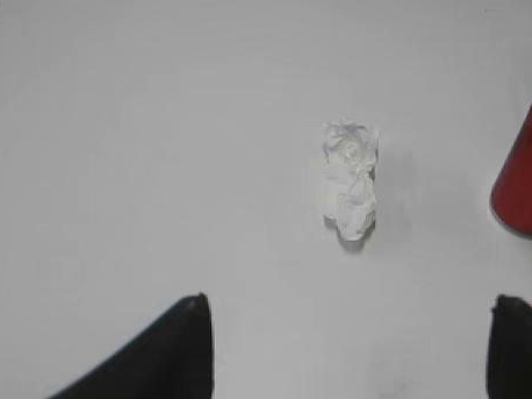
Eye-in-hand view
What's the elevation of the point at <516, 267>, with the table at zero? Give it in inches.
0.0

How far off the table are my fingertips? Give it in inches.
8.6

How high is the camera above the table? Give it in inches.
13.1

